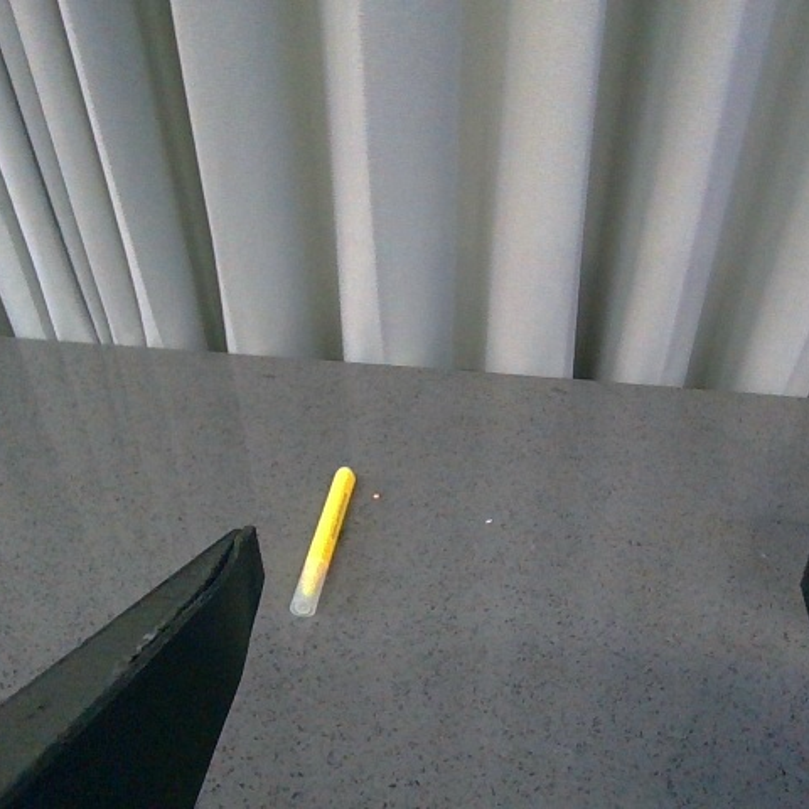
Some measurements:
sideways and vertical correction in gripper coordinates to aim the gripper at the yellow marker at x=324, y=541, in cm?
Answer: left 10.1, down 22.3
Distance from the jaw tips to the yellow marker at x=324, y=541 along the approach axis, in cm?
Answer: 26.3
